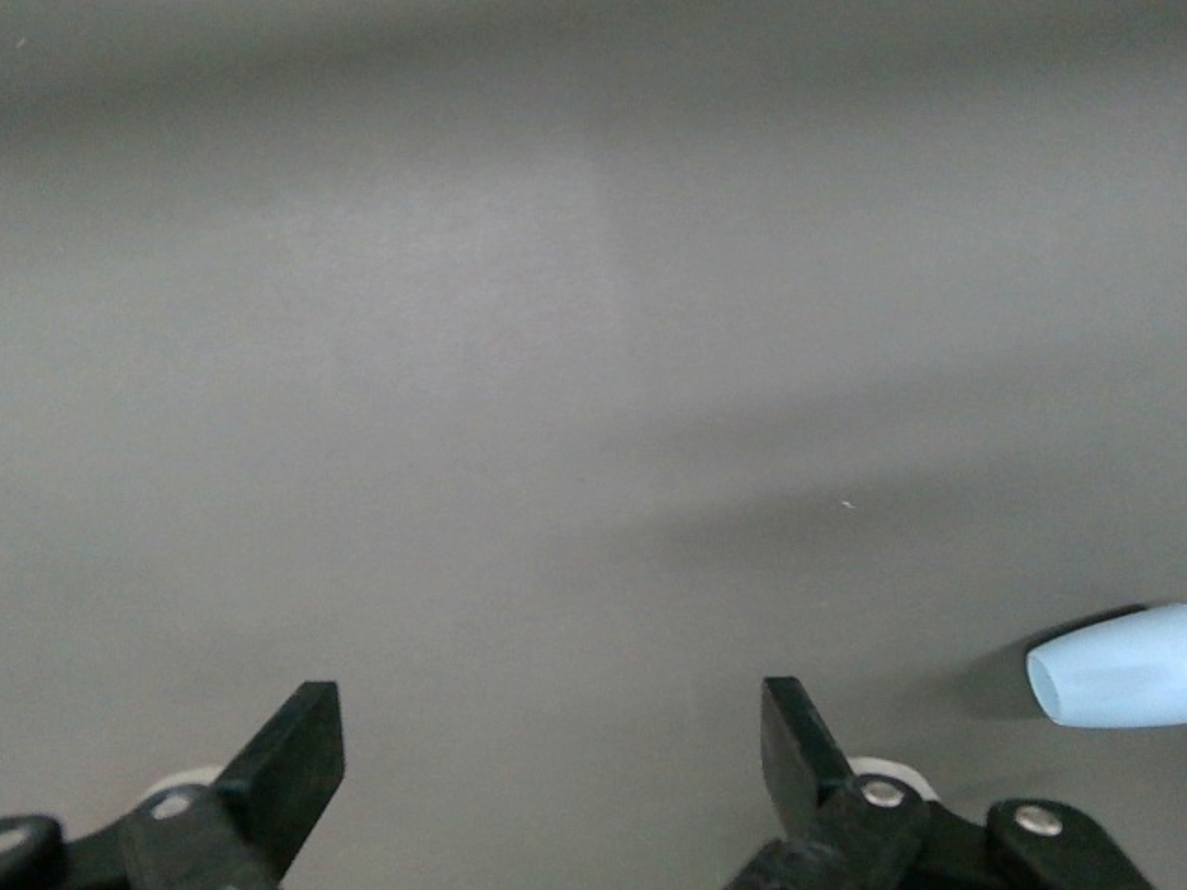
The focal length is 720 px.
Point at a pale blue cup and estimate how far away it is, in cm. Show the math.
Pixel: (1115, 675)
Edge pixels: (1107, 622), (1107, 727)
Apparent span = 727 - 622 = 105 px
Physical span ≈ 7.4 cm
Distance = focal length · physical span / apparent span = 720 · 7.4 / 105 = 50.7 cm
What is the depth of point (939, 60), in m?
0.46
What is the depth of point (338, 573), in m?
0.53
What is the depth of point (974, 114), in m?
0.47
